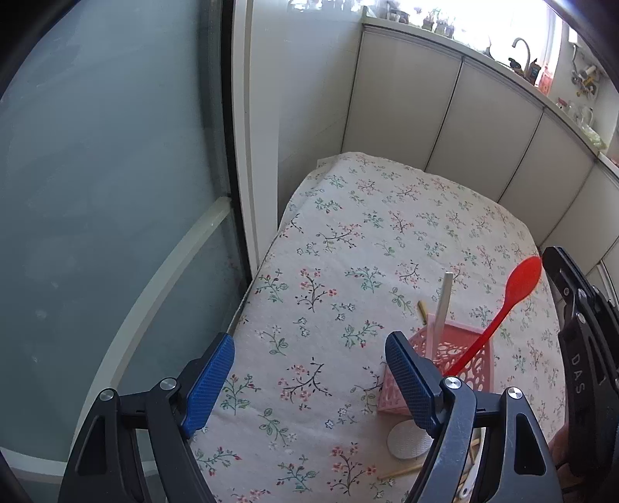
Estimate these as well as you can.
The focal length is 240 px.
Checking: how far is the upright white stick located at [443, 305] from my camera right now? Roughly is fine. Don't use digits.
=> seventeen centimetres
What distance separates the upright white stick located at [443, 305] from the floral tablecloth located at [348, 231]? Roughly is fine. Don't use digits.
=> twenty-three centimetres
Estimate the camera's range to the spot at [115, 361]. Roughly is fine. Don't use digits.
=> ten centimetres
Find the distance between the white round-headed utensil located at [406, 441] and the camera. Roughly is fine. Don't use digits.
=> nineteen centimetres
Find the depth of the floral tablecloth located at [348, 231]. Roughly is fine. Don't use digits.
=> thirty-seven centimetres
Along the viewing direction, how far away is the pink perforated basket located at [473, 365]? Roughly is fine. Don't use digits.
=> seventeen centimetres
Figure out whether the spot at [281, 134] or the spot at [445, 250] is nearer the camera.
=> the spot at [445, 250]
